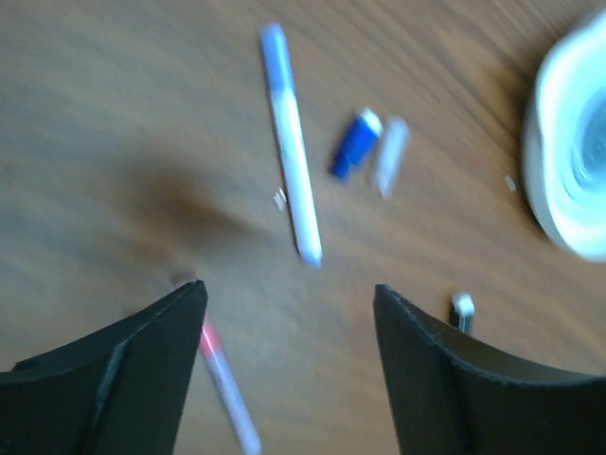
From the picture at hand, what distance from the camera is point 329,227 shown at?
0.723 feet

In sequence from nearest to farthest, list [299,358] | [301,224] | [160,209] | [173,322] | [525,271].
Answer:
[173,322] → [160,209] → [301,224] → [299,358] → [525,271]

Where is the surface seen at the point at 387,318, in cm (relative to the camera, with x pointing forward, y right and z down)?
(12.3, 2.6, 2.9)

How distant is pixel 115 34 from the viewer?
0.159m

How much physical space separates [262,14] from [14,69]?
11.0 cm

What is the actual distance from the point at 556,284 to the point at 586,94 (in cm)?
15.8

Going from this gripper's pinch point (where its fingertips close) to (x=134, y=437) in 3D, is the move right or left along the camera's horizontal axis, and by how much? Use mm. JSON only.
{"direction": "left", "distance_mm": 33}

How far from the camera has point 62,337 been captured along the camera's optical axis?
17.5cm

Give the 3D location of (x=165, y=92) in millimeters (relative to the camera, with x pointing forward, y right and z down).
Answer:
(171, -67, -64)

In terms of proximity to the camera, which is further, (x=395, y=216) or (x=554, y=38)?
(x=554, y=38)

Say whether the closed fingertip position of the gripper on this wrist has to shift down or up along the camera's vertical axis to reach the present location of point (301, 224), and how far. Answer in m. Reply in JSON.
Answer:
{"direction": "up", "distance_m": 0.028}

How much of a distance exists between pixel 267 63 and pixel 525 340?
30.9 cm

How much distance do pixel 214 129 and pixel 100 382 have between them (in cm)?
13.8

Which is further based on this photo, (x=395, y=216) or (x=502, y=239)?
(x=502, y=239)

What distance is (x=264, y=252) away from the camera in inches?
8.16

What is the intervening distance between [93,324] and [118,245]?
0.135 feet

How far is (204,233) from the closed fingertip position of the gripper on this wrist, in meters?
0.067

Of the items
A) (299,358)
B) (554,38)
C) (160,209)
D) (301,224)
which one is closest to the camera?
(160,209)

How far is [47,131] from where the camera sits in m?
0.157

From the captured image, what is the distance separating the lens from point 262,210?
0.662 feet

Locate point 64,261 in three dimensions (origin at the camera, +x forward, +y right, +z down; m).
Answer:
(0.169, -0.113, 0.014)

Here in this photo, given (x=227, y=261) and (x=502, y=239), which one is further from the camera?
(x=502, y=239)

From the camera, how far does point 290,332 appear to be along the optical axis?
0.736ft

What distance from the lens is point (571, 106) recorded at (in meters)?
0.266

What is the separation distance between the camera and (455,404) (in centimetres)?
6.9

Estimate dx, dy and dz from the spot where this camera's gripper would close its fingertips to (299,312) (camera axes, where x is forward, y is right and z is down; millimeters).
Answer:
(76, 2, 25)

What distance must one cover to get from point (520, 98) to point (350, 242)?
16.4cm
